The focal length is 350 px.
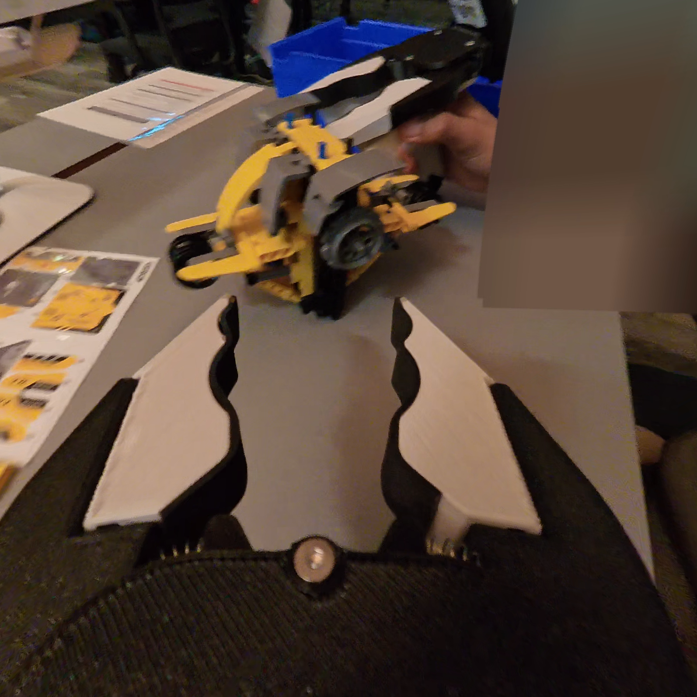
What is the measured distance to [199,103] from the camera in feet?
1.756

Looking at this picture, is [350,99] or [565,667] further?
[350,99]

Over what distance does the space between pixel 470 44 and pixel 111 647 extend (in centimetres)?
36.1

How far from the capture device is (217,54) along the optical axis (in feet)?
6.097

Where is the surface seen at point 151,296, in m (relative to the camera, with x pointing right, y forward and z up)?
(-0.167, 0.280, 0.045)

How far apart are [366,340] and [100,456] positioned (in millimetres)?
216

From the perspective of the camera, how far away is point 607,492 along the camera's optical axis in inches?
8.71

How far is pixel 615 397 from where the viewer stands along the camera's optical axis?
26.3 cm

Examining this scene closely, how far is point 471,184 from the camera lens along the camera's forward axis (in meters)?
0.333

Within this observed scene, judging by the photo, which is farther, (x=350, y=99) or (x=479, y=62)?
(x=350, y=99)

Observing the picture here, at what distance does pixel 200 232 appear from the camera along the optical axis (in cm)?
22.1

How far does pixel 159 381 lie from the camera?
8.7cm

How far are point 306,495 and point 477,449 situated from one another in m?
0.148

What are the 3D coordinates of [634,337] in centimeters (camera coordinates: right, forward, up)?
(101.5, 136.1, 4.5)

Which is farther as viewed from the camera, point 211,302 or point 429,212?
point 211,302

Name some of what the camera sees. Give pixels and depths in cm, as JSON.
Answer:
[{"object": "grey table", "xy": [309, 371], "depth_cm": 25.1}]

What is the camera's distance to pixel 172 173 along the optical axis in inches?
15.83
